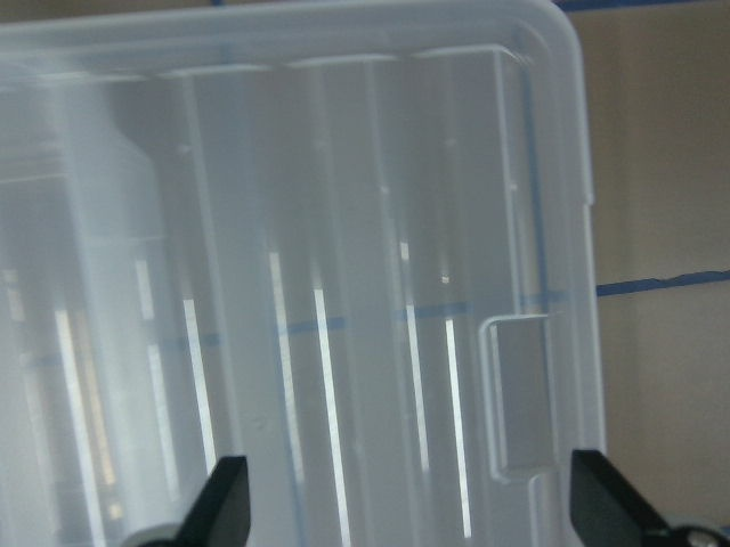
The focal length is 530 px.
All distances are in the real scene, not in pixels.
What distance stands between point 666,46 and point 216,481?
1.603ft

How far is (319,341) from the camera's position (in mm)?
443

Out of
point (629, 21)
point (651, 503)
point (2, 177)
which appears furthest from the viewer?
point (651, 503)

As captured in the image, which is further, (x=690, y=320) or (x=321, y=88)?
(x=690, y=320)

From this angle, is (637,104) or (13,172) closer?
(13,172)

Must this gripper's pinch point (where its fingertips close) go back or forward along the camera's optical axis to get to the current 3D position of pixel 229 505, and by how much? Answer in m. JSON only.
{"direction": "back", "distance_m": 0.034}

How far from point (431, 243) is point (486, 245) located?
0.047 m

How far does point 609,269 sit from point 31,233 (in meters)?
0.477

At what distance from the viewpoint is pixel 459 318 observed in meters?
0.450

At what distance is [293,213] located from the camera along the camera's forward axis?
1.420 ft

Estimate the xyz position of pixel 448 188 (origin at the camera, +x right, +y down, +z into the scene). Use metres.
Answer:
(0.064, -0.068, 0.440)

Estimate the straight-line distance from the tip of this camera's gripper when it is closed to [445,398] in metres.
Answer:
0.304

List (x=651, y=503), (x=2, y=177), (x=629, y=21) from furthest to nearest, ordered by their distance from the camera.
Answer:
1. (x=651, y=503)
2. (x=629, y=21)
3. (x=2, y=177)

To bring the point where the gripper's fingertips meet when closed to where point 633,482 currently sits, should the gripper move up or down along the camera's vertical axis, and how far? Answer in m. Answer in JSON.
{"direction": "down", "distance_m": 0.131}

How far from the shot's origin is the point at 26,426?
427 millimetres

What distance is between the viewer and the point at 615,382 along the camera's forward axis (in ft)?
1.523

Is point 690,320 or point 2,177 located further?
point 690,320

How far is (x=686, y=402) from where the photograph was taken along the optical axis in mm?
470

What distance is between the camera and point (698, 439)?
47.4cm

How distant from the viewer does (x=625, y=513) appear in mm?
114

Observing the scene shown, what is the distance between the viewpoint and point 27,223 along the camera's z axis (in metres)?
0.414

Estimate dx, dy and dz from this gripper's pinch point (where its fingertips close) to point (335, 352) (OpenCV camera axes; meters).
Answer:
(-0.041, 0.010, 0.285)

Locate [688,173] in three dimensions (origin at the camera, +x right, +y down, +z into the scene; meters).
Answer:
(0.273, -0.083, 0.453)

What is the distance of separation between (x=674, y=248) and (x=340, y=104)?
0.313 meters

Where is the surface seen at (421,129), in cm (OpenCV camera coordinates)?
(4.1, -11.6, 43.5)

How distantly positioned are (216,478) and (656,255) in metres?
0.439

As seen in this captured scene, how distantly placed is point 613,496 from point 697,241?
1.365 ft
